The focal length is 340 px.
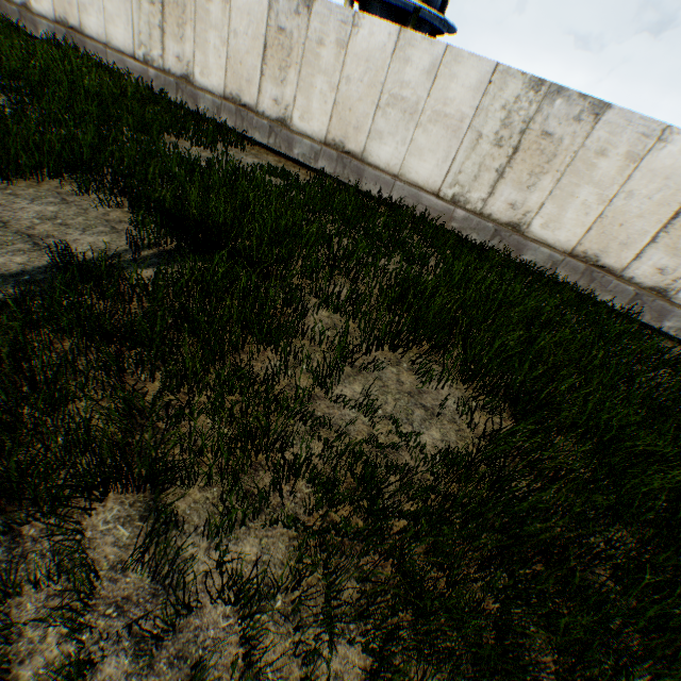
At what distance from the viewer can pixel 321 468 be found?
2.81m

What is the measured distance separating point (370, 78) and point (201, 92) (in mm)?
5676

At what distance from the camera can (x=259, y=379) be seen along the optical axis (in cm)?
346

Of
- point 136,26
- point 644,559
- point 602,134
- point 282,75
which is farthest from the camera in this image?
point 136,26

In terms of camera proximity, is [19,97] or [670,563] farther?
[19,97]

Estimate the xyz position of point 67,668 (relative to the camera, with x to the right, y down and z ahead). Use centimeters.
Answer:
(-136, 163, 169)

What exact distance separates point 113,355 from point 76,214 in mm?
3367

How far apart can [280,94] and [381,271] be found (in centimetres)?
727

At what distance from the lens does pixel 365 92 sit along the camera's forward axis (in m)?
8.89

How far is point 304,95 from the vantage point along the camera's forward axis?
955 centimetres

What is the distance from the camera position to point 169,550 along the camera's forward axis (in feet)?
7.43

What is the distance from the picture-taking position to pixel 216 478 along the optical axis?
2.71 meters

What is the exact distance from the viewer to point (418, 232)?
8.84 metres

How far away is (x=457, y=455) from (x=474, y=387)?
58.3 inches

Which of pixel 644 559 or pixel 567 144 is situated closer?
pixel 644 559

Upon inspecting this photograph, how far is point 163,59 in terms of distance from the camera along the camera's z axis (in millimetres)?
10836

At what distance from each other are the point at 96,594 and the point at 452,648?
7.06ft

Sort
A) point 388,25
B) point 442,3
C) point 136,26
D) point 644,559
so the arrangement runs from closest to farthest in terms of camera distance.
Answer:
point 644,559
point 388,25
point 136,26
point 442,3

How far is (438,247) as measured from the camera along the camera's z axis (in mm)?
8492

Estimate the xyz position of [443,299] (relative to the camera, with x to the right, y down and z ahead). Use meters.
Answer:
(1.70, -0.68, 5.65)

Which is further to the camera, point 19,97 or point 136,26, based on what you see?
point 136,26

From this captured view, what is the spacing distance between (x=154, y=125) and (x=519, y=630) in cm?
1130

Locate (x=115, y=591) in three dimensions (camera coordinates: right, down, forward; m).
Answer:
(-1.35, 1.50, 2.04)
